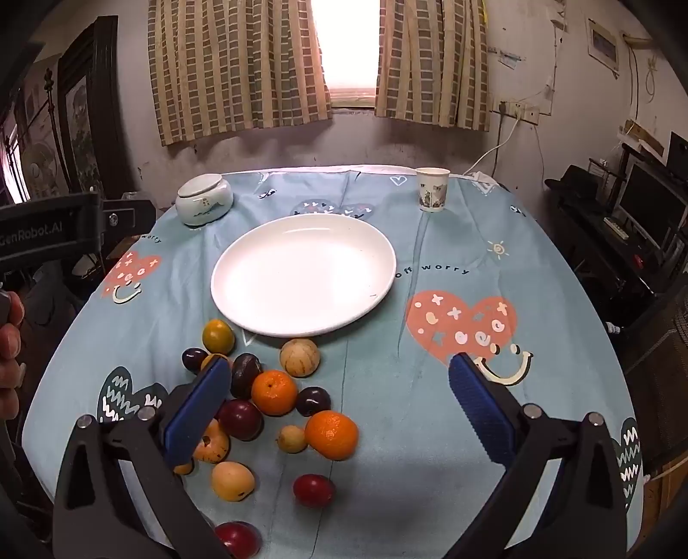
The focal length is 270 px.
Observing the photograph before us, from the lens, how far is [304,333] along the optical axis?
264 millimetres

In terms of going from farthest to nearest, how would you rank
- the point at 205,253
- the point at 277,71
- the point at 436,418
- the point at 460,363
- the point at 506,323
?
the point at 277,71 → the point at 205,253 → the point at 506,323 → the point at 436,418 → the point at 460,363

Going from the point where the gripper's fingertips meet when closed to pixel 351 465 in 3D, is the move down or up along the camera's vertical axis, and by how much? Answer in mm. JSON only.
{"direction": "down", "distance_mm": 128}

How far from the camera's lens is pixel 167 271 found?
0.397m

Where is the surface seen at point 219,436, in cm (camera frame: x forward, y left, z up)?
(19.3, 11.1, -14.2)

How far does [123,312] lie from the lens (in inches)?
12.82

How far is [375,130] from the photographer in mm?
1010

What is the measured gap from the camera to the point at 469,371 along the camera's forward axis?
92 millimetres

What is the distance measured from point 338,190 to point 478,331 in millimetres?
434

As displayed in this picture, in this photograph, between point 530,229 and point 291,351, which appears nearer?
point 291,351

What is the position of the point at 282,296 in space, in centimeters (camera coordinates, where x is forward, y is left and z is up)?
(34.4, 7.7, -2.1)

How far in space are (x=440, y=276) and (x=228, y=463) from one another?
346mm

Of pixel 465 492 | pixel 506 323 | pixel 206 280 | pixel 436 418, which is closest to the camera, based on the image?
pixel 465 492

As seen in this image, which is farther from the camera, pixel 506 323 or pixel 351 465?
pixel 506 323

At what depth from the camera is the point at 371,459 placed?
198 mm

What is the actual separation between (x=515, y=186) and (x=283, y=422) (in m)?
1.361

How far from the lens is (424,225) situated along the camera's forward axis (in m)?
0.465

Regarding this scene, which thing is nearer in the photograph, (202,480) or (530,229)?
(202,480)

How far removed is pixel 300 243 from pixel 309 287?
0.108 metres

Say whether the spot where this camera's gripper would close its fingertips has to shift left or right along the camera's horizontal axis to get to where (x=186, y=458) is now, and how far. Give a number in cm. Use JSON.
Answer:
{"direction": "left", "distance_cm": 5.3}

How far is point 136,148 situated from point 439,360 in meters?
1.791

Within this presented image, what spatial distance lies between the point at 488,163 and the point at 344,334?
1146mm

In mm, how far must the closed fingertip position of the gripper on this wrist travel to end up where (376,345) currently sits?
167

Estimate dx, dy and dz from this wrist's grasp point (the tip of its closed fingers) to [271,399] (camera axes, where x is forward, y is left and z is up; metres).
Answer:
(0.090, 0.064, -0.072)

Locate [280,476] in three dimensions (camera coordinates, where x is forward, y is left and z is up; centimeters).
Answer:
(18.5, 5.4, -17.5)

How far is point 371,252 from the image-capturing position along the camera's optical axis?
391 mm

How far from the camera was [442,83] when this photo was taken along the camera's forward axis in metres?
0.697
